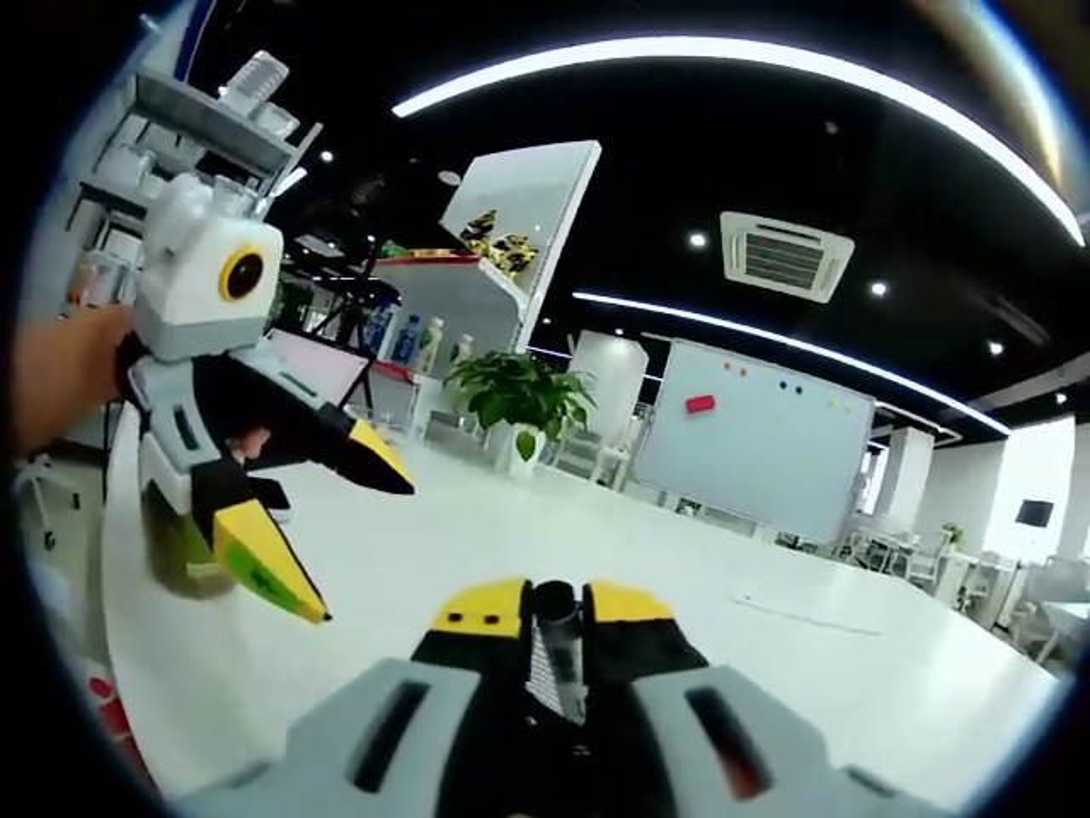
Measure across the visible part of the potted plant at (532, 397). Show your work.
Real size ≈ 26.7 cm
Endpoints: (482, 426), (575, 373)
Apparent size = √((575 − 482)² + (426 − 373)²) = 107 px
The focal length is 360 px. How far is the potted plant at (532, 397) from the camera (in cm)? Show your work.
Depth = focal length × real size / apparent size = 360 × 26.7 / 107 = 89.8 cm
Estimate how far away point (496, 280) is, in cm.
102.1
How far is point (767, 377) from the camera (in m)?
1.197
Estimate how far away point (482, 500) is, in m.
0.594
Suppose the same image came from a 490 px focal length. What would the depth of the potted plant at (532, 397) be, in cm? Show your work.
Depth = focal length × real size / apparent size = 490 × 26.7 / 107 = 122.3 cm
